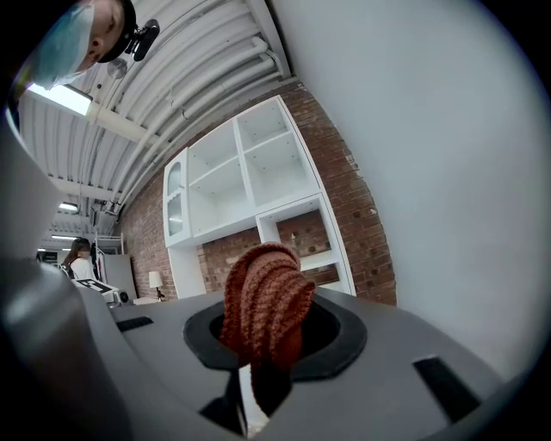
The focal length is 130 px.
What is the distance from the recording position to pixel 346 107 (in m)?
0.517

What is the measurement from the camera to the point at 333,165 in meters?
0.762

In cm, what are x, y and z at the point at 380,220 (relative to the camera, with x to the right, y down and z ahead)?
(60.7, 0.3, 64.9)

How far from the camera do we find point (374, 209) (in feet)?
2.174

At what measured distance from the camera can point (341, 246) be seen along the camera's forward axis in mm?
432

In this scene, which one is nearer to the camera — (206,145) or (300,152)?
(300,152)

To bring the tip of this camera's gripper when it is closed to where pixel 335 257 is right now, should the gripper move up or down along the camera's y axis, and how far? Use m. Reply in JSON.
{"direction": "down", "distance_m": 0.087}

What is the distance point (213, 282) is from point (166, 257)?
771 mm

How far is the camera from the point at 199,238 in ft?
2.290

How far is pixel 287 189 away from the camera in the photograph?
2.530 ft

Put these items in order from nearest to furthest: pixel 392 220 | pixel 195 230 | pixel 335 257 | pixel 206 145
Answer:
pixel 335 257
pixel 392 220
pixel 195 230
pixel 206 145

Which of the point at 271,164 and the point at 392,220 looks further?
the point at 271,164

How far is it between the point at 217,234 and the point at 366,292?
0.967 meters

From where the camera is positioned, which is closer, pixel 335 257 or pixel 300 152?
pixel 335 257

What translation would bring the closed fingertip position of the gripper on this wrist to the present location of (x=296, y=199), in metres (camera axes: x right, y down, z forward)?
(0.084, -0.132, 0.394)

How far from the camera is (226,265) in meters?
0.929

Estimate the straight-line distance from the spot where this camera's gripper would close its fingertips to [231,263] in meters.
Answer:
0.920

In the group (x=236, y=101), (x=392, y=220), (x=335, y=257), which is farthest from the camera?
(x=236, y=101)

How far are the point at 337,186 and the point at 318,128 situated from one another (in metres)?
0.471

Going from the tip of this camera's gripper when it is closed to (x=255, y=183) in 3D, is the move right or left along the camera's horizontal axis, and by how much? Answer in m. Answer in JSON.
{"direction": "left", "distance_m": 0.102}

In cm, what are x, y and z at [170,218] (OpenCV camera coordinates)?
(-72.2, -0.9, 73.4)

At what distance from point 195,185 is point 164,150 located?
1232 mm

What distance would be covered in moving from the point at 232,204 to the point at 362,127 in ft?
2.956

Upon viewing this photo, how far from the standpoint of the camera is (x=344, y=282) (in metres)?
0.437

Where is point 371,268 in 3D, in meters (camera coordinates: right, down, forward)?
(0.552, 0.285, 0.636)

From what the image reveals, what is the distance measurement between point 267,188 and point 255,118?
0.461 metres

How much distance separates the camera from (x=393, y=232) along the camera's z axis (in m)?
0.532
